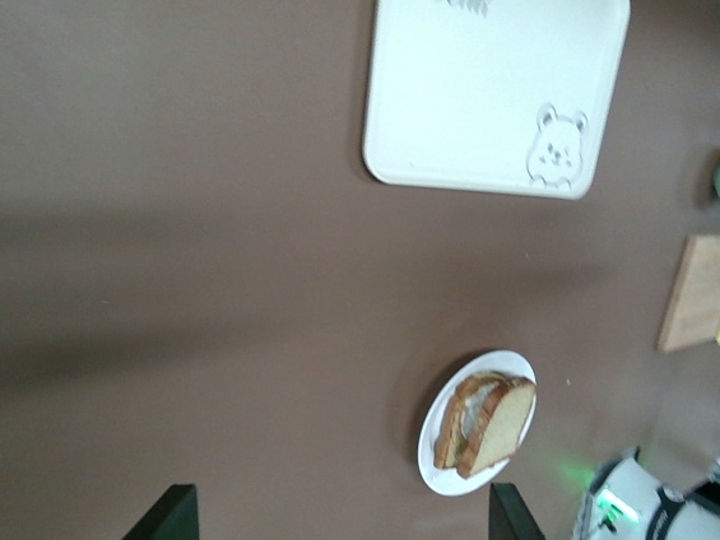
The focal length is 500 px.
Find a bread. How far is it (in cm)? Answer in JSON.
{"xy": [489, 404], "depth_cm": 63.1}
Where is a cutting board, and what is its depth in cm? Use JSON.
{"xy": [707, 270], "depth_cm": 99.9}
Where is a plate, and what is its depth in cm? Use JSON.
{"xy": [444, 480], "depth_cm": 69.2}
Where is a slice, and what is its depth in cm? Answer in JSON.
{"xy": [492, 442], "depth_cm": 66.4}
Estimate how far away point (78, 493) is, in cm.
43.8
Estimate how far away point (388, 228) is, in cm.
53.8
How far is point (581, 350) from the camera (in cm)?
84.6
